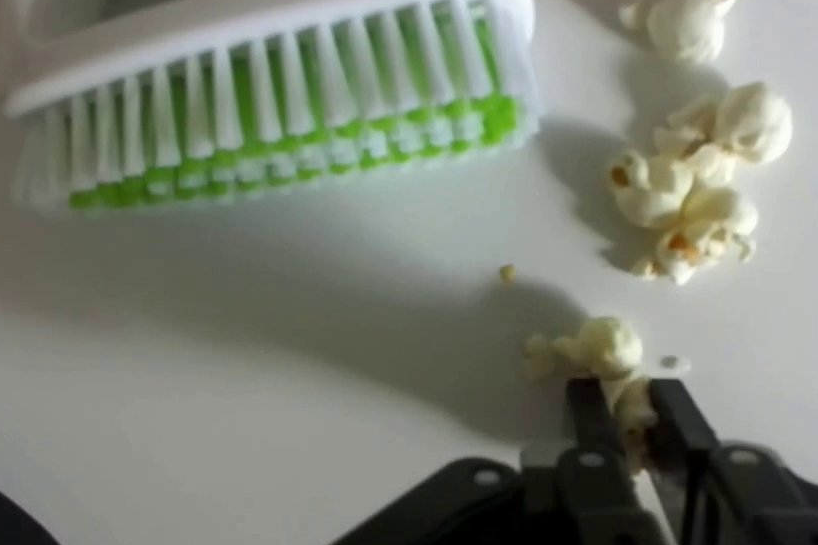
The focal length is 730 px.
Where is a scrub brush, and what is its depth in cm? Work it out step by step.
Location: (224, 93)
Edge pixels: (5, 98), (536, 98)
Size in pixels = 536 − 5 = 531 px
True size ≈ 10.0 cm
Depth = focal length × true size ÷ size in pixels = 730 × 10.0 ÷ 531 = 13.7 cm
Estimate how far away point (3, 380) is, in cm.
17.4
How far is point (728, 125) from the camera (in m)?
0.160
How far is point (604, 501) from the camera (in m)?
0.113
